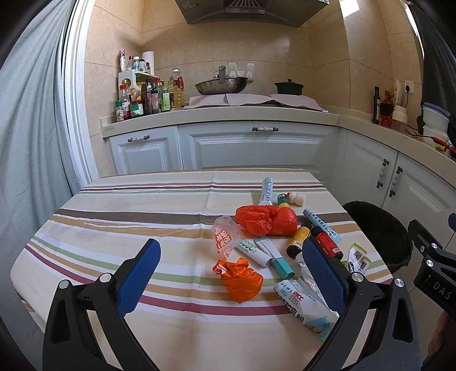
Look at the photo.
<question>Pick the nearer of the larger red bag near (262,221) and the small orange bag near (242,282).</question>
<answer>small orange bag</answer>
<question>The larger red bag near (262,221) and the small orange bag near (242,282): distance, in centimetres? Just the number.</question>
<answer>11.6</answer>
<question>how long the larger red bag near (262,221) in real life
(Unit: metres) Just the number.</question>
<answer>0.095</answer>
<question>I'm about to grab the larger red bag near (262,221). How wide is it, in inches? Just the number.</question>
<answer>1.8</answer>
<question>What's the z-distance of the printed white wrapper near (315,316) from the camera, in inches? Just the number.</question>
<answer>5.1</answer>
